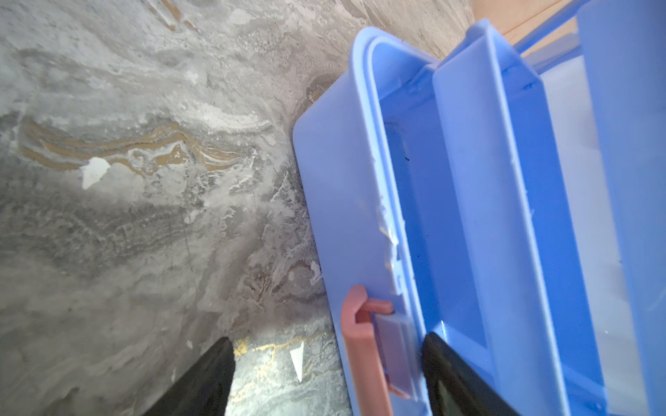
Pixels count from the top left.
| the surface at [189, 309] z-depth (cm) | 11 |
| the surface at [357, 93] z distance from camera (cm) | 10 |
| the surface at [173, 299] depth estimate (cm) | 11 |
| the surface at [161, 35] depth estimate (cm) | 12 |
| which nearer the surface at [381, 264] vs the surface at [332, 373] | surface at [381, 264] |
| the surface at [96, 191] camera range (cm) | 9 |
